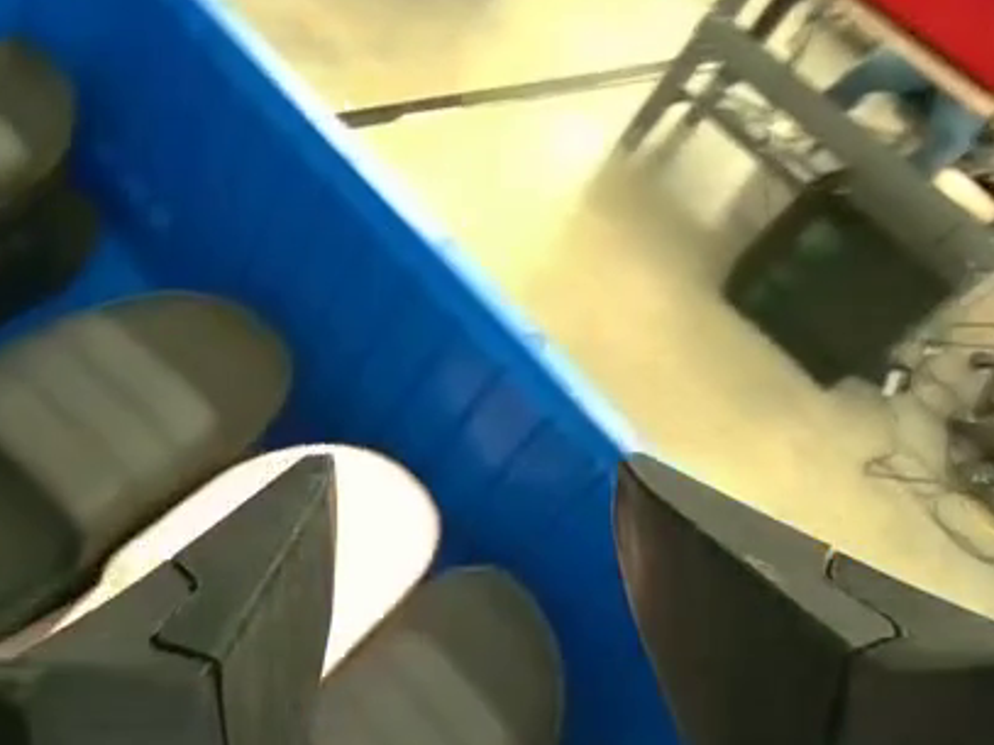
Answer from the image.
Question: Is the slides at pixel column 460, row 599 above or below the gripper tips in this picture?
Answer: In the picture, the slides at pixel column 460, row 599 is below the gripper tips.

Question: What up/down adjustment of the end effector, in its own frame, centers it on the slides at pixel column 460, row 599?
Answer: About 6.6 in down.

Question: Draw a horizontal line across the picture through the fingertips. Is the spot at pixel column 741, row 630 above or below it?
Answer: The spot at pixel column 741, row 630 appears below the fingertips in the picture.

